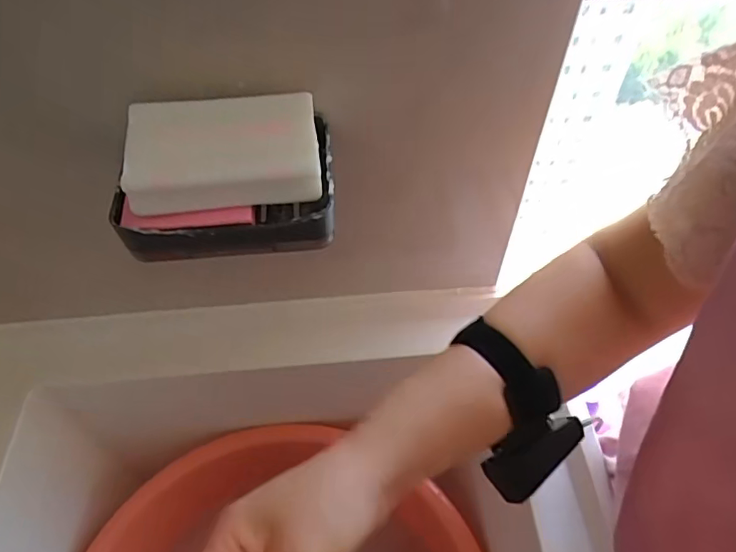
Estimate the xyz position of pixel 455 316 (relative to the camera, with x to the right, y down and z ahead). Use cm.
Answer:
(8.6, 4.0, 52.5)

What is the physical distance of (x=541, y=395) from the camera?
0.335m

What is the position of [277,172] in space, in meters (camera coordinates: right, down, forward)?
(-0.051, -0.058, 0.301)

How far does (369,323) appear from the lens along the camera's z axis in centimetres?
51.4

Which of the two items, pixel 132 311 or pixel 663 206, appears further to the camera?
pixel 132 311

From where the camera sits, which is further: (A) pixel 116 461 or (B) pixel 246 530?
(A) pixel 116 461

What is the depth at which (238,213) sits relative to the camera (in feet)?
1.041

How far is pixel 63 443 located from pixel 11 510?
0.073m

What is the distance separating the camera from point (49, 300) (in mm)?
497

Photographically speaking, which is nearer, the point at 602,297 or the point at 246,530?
the point at 246,530

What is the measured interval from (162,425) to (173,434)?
19mm

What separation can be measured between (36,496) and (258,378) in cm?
25.1

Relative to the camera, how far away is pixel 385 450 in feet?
0.967

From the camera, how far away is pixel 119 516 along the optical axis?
485 mm

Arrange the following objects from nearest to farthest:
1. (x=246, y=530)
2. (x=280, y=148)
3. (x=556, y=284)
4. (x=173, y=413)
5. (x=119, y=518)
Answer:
(x=246, y=530), (x=280, y=148), (x=556, y=284), (x=119, y=518), (x=173, y=413)

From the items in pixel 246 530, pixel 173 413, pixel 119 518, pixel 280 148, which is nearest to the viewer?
pixel 246 530

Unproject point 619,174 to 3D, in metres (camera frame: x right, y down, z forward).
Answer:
(0.230, -0.093, 0.496)

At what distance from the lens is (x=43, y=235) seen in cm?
46.4

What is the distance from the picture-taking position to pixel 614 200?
1.671ft

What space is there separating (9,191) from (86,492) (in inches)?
12.19

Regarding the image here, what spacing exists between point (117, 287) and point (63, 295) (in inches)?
2.09

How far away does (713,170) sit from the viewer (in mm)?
264

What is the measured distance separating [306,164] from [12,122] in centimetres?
25.6
